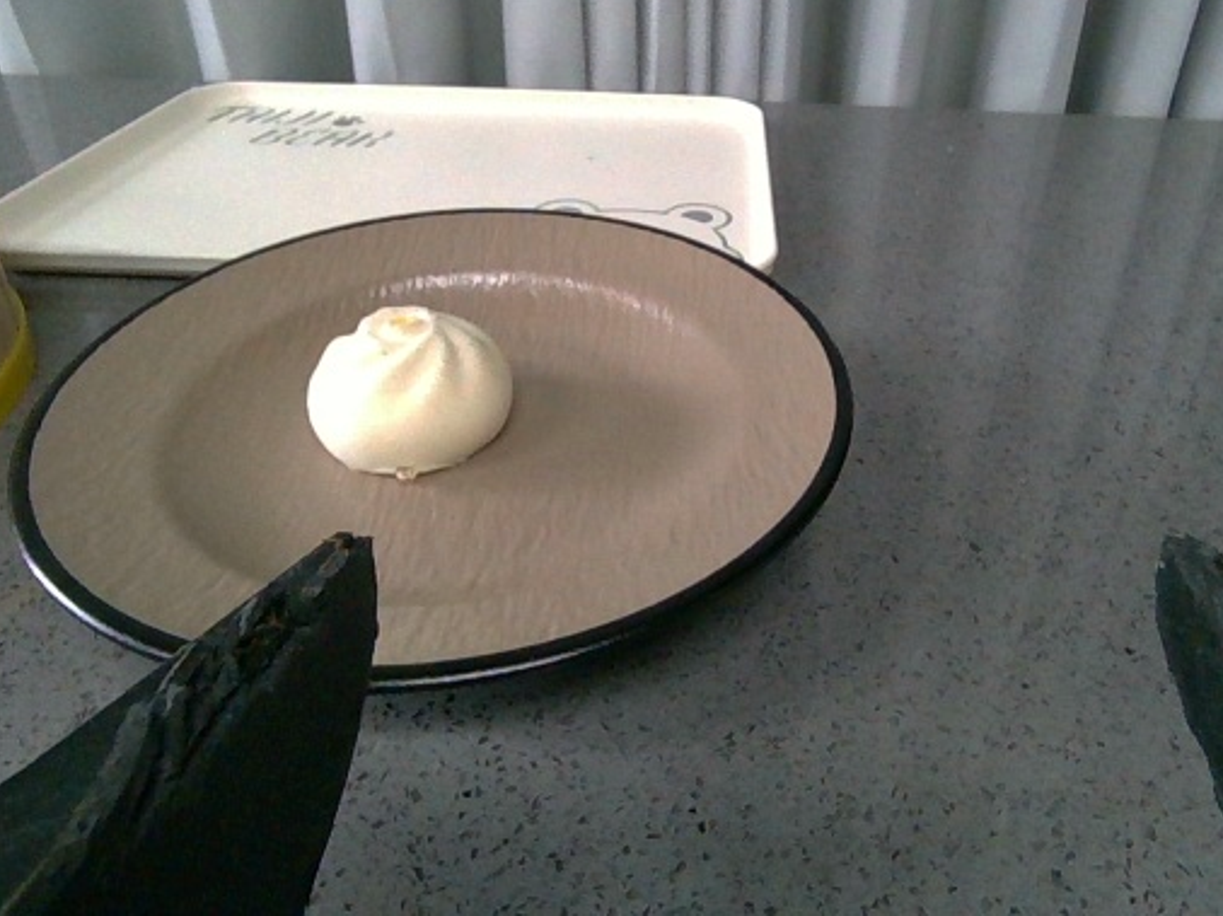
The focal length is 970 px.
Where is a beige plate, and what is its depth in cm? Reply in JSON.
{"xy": [675, 438], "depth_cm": 29.0}
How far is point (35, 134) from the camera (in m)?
0.62
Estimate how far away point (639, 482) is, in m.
0.27
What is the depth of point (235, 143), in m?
0.60
